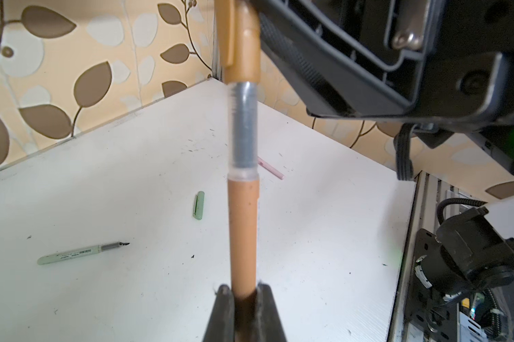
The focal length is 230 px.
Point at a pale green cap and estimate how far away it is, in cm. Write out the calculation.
Position in the image: (197, 206)
Opposite edges: (197, 219), (200, 191)
Size in the image = √((200 − 197)² + (219 − 191)²) = 28 px
True size ≈ 5.4 cm
Distance from the camera = focal length × true size / size in the image = 230 × 5.4 / 28 = 44.4 cm
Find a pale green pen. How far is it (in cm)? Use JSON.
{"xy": [77, 252], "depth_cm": 35.5}
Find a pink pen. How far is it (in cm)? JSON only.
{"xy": [271, 168], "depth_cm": 53.9}
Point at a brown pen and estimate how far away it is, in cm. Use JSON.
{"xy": [242, 232], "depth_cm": 7.7}
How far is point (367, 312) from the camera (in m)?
0.35
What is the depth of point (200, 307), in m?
0.33
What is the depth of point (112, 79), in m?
0.57
